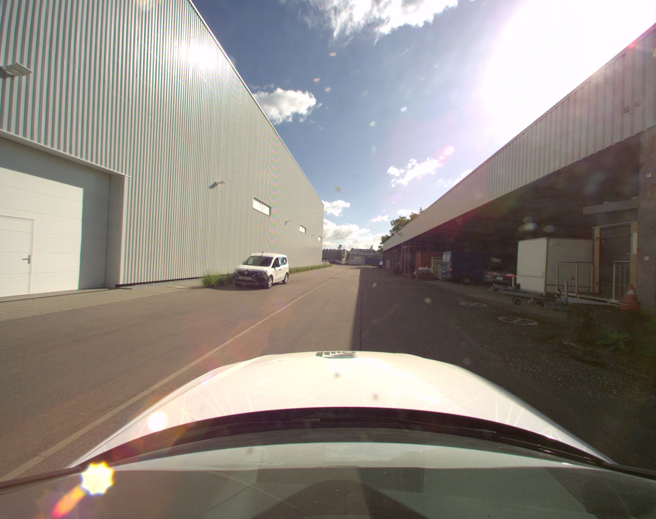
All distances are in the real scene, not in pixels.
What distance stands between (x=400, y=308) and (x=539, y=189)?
9639 millimetres

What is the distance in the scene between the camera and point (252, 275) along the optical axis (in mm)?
11869

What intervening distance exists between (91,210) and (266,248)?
15400 mm

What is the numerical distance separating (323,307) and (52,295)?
8458 millimetres

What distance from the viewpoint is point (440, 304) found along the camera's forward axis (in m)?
8.66

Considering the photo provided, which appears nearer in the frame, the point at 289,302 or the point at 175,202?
the point at 289,302

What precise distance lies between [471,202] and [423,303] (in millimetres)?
5631

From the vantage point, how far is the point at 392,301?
9.20m

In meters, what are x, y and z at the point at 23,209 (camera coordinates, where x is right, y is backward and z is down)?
(-9.15, -7.26, -1.42)

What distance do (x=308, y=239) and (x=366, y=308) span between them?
35793 millimetres

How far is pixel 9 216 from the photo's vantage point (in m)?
7.02

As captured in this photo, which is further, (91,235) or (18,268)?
(91,235)

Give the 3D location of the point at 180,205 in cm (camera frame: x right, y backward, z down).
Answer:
(-783, -1266, -268)

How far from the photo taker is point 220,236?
16.3 meters

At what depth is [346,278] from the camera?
2238 cm

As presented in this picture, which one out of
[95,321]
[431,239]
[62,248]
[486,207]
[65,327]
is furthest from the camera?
[431,239]

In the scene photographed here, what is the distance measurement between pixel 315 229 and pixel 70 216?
4166 centimetres

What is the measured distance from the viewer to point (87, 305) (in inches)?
266

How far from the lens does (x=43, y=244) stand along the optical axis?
7.74 meters

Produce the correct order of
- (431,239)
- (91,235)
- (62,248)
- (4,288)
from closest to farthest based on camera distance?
(4,288), (62,248), (91,235), (431,239)

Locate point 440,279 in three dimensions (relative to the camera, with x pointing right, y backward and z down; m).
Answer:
(8.87, -20.24, 1.71)

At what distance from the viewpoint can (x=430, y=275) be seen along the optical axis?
65.5 feet

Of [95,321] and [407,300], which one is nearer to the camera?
[95,321]
